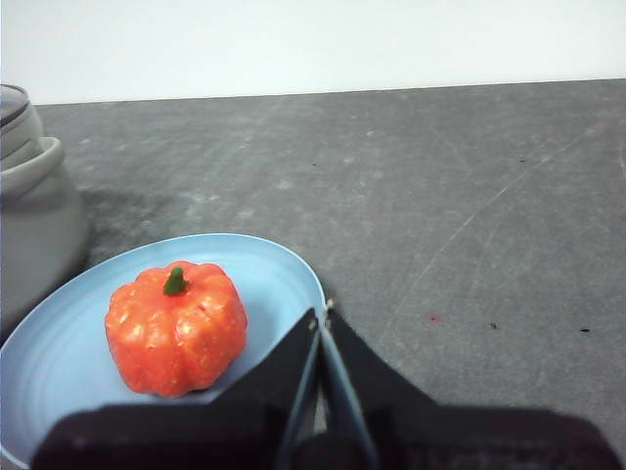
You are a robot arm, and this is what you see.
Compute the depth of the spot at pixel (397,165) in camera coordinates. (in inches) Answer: 19.0 inches
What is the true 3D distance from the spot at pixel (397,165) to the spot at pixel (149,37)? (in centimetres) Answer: 52.7 centimetres
